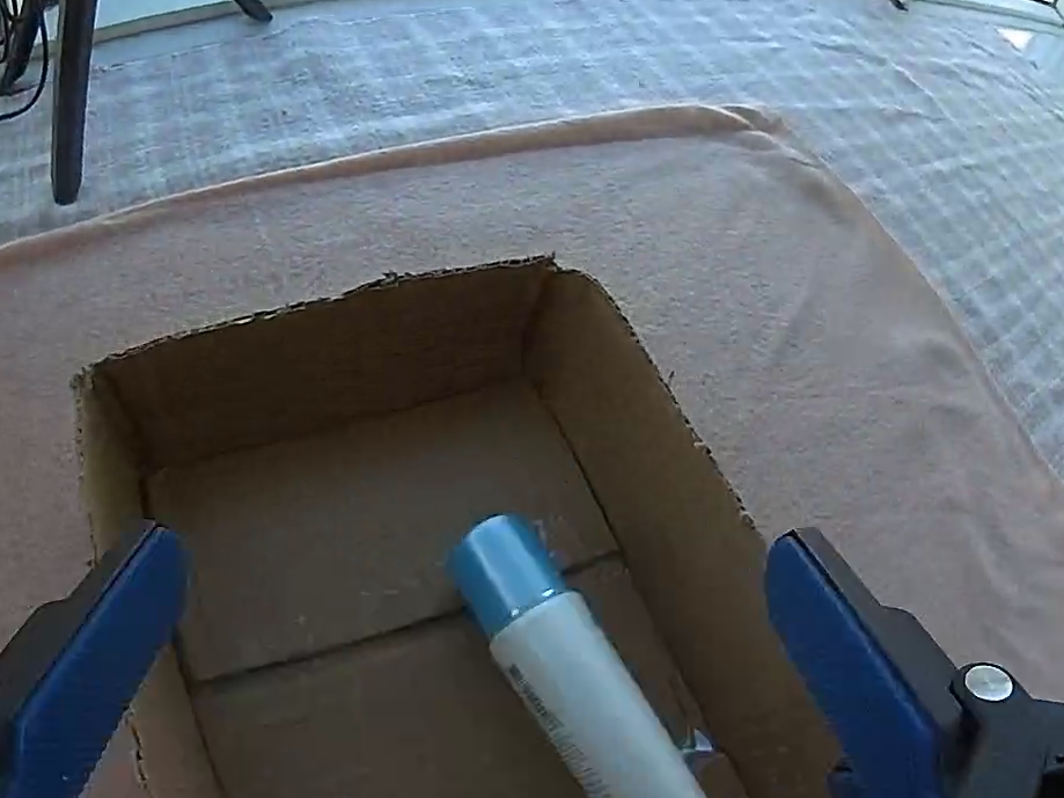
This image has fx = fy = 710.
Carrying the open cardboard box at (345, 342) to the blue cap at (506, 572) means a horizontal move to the right in the frame.
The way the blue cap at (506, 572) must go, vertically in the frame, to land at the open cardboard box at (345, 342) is up.
